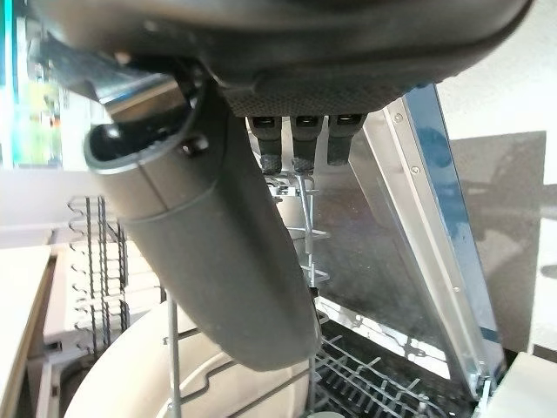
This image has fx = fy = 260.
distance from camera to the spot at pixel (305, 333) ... 9 centimetres
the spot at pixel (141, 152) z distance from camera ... 5 centimetres
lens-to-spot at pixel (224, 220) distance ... 6 centimetres
